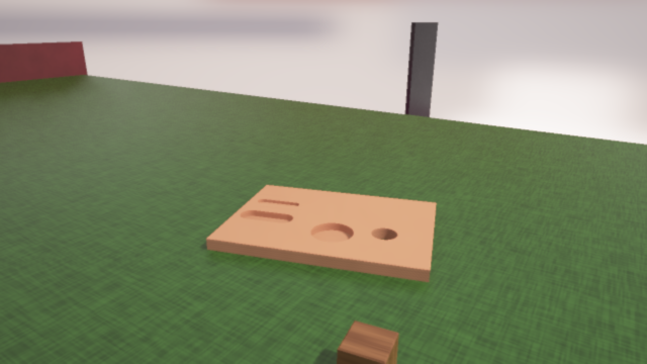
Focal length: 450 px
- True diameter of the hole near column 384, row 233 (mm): 23
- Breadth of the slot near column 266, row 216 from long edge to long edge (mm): 20
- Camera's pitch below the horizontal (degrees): 20
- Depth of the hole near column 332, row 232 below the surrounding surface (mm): 7
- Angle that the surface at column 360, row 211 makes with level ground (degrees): 0
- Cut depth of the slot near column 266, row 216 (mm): 6
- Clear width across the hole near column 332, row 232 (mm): 38
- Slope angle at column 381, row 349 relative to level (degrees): 0
